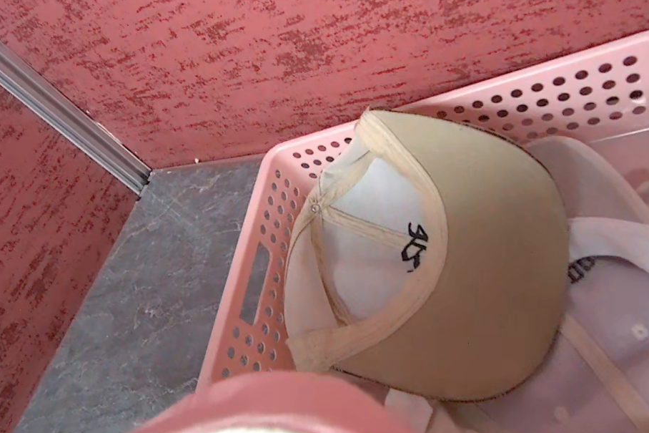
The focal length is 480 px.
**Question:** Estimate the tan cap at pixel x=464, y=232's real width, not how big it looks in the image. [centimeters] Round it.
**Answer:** 22 centimeters

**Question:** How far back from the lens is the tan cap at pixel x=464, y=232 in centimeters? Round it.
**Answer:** 34 centimeters

